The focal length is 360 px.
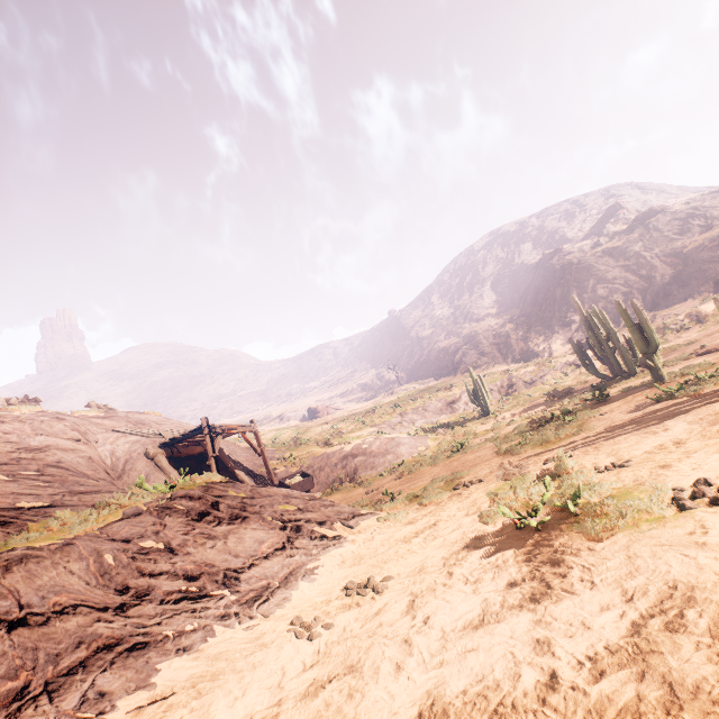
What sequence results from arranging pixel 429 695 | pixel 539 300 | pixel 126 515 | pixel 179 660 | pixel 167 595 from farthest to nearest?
1. pixel 539 300
2. pixel 126 515
3. pixel 167 595
4. pixel 179 660
5. pixel 429 695

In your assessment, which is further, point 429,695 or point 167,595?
point 167,595

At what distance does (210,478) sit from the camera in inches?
352

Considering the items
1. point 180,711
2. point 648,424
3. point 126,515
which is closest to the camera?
point 180,711

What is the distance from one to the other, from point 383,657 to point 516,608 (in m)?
1.45

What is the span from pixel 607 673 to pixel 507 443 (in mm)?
12251

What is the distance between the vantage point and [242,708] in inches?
137

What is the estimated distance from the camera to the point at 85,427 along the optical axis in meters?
14.8

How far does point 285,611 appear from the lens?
529 centimetres

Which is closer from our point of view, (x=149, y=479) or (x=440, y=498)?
(x=440, y=498)

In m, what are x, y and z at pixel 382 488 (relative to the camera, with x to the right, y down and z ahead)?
(0.97, 5.40, 15.08)

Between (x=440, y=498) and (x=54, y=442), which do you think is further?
(x=54, y=442)

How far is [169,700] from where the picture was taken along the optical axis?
3.65 m

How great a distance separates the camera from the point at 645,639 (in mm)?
2654

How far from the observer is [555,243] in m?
77.8

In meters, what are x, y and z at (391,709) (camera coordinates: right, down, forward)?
(0.27, 2.90, 2.98)

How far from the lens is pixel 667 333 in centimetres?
2995

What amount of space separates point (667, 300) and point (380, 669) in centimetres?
5364

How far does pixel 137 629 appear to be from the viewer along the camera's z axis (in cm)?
462

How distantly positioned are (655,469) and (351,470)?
1558 centimetres

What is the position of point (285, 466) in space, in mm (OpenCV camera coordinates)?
(-4369, 6370, 21344)

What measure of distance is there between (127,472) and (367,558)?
34.6ft

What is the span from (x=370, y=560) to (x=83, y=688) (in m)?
4.16
